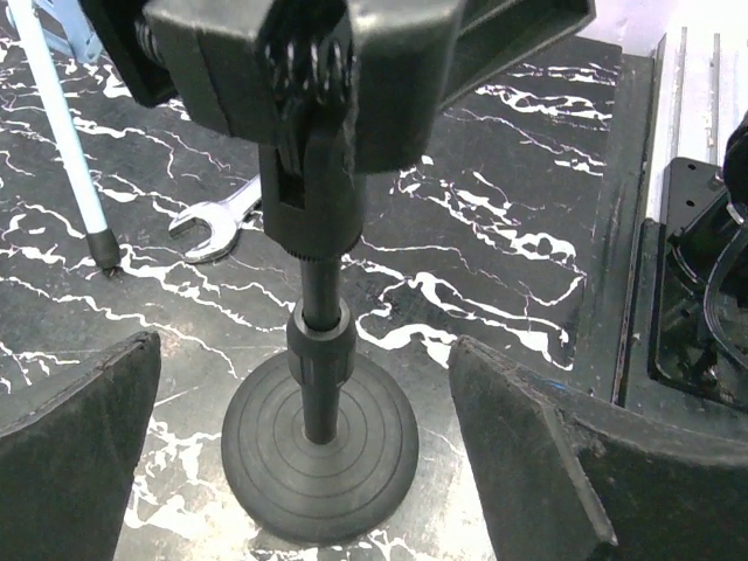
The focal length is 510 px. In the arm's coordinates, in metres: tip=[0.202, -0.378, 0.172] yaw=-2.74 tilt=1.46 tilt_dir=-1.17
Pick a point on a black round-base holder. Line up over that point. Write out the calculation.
Black round-base holder: at (318, 493)
Spot straight below the gripper: (302, 345)
Offset right in the image ≈ 0.006 m
Offset up in the image ≈ -0.012 m
Image right, in the arm's axes = (cos(yaw), sin(yaw)) = (cos(-2.74), sin(-2.74)) = (-0.920, -0.391)
Image up, in the arm's axes = (-sin(yaw), cos(yaw)) = (0.391, -0.920)
Move = offset right × image right + offset up × image up = 0.006 × (-0.920, -0.391) + (-0.012) × (0.391, -0.920) = (-0.010, 0.009) m
Goal = tip + move = (0.202, -0.378) + (-0.010, 0.009) = (0.192, -0.369) m
Distance to move = √((-0.010)² + 0.009²) = 0.013 m
Lined up to begin with (within 0.02 m)? 0.013 < 0.02, so yes
